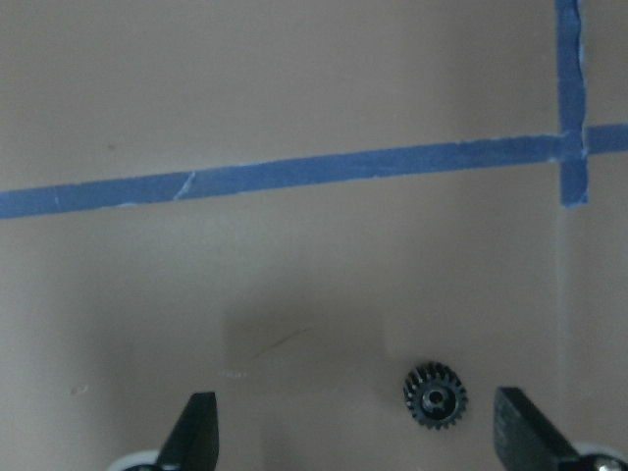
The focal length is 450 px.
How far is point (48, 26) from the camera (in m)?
0.158
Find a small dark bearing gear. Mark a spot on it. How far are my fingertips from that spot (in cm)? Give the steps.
Where the fingertips would meet: at (351, 400), depth ~ 16.0 cm
Small dark bearing gear: at (435, 392), depth ~ 16.9 cm
Ahead = object depth - fingertip depth = 16.9 - 16.0 = 0.9 cm
Right of the fingertips ~ 3.2 cm
Down from the fingertips ~ 0.0 cm
Total distance = sqrt(ahead**2 + right**2 + down**2) = sqrt(0.9**2 + 3.2**2 + 0.0**2) = 3.3 cm
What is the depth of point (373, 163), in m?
0.163
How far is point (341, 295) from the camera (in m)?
0.169
